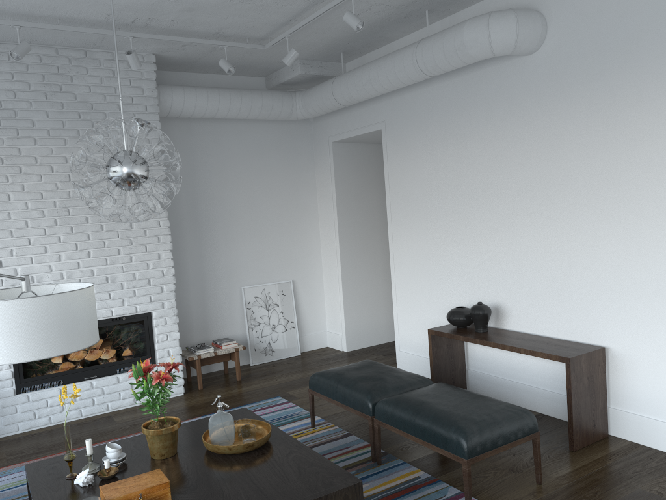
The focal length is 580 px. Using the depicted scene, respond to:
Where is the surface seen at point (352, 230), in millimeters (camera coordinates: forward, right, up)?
(6781, 233, 233)

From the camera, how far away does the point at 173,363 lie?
315 centimetres

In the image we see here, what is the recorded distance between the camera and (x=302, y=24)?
456 centimetres

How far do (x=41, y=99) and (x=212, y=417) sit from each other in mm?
3276

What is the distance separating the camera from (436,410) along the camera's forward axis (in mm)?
3350

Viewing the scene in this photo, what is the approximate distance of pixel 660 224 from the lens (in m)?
3.54

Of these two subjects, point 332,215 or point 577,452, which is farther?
point 332,215

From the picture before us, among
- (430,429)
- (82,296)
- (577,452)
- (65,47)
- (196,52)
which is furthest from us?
(196,52)

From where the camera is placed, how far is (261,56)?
5.71 metres

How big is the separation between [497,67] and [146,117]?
10.2 ft

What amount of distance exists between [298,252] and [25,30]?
3.54 metres

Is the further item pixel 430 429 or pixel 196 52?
pixel 196 52

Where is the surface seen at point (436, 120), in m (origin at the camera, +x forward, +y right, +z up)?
(5.12, 0.91, 1.15)

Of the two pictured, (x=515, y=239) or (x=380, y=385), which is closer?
(x=380, y=385)

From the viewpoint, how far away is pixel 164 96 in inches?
216

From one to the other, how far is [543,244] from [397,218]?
1730 millimetres

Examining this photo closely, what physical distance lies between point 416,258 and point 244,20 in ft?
8.54

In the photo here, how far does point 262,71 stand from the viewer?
247 inches

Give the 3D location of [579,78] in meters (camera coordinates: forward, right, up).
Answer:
(3.90, 1.67, 1.16)

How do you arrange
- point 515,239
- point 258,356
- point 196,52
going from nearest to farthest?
1. point 515,239
2. point 196,52
3. point 258,356

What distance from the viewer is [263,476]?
9.22 feet

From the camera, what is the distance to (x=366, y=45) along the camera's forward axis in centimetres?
556

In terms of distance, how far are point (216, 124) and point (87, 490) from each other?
14.2ft
